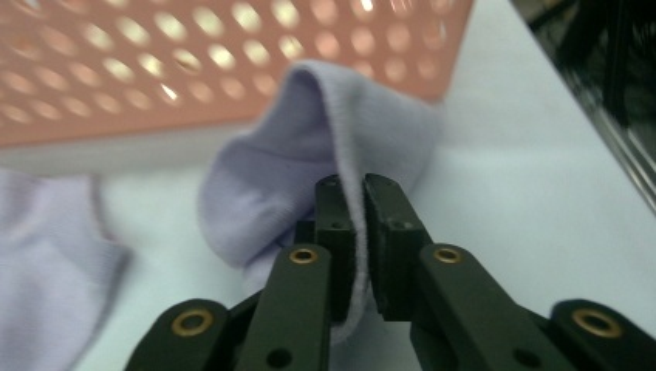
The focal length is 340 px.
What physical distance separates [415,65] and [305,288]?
122 mm

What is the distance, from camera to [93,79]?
0.477ft

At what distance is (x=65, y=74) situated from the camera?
0.468 ft

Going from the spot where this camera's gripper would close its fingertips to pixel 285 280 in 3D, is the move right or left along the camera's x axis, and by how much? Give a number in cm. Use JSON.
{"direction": "left", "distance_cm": 1.7}

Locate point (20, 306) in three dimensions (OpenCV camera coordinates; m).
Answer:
(-0.111, 0.044, 0.121)

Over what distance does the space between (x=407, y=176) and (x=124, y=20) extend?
0.401 ft

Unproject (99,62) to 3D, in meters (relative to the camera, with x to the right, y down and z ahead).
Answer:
(-0.095, -0.051, 0.139)

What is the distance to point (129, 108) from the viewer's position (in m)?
0.16

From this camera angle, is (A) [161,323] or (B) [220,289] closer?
(A) [161,323]

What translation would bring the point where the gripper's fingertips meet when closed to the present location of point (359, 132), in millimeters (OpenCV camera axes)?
(1, -22, -13)

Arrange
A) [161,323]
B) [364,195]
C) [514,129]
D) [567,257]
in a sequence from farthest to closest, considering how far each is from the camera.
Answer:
[514,129]
[567,257]
[364,195]
[161,323]

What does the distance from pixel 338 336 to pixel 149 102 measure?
0.453ft

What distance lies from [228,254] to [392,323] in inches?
2.21

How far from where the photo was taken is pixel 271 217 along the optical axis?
105 mm

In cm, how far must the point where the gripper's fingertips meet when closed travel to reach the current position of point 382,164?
1.7

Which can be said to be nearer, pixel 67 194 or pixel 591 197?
pixel 591 197

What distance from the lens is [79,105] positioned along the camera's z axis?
6.14 inches

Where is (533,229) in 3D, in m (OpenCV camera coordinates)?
(0.075, 0.016, 0.122)

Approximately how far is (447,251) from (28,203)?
18.1 cm

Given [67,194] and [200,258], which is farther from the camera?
[67,194]

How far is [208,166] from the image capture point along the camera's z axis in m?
0.16

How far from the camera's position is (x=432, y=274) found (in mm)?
64

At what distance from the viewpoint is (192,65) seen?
143 mm

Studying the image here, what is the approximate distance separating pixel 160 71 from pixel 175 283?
89 mm

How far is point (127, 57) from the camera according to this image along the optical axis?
0.14 metres

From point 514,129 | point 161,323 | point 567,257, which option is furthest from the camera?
point 514,129

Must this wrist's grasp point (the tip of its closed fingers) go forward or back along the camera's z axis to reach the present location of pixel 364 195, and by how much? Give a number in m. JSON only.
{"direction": "back", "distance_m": 0.019}
